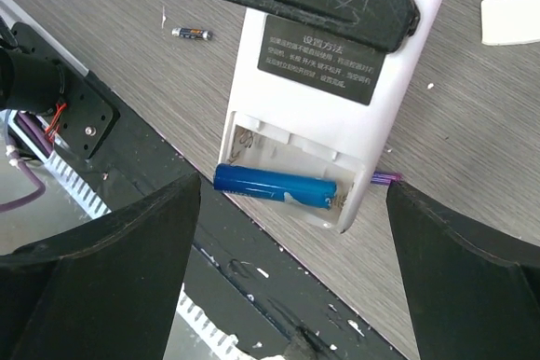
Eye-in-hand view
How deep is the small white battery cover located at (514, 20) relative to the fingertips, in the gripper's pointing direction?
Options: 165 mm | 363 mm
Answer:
165 mm
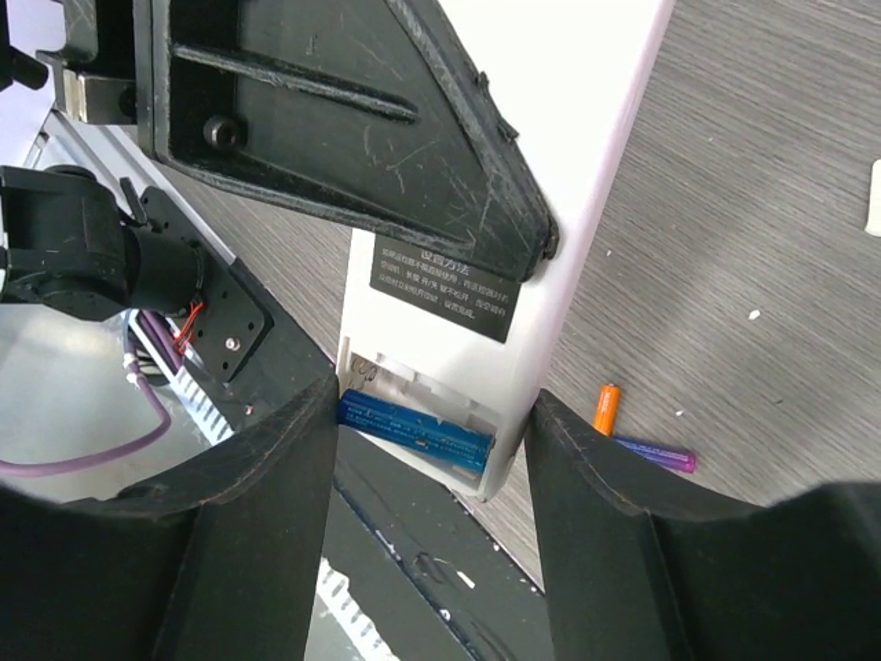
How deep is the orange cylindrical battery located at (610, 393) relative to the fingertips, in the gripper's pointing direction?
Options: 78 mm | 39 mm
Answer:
78 mm
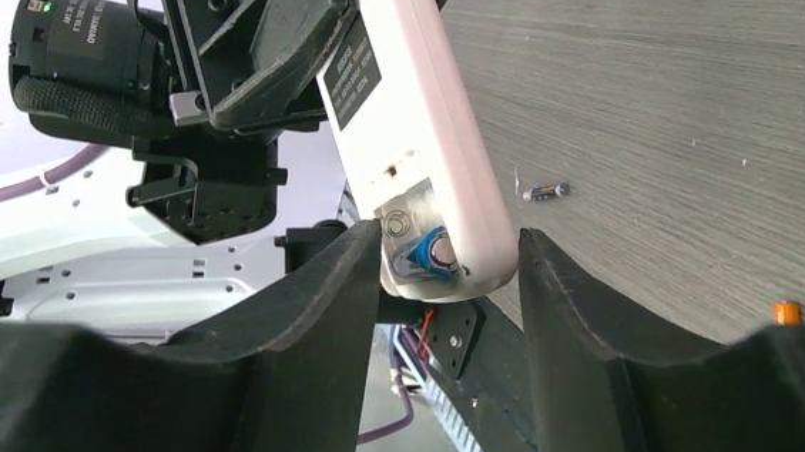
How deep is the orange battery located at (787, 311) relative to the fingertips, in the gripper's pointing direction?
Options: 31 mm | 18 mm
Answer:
31 mm
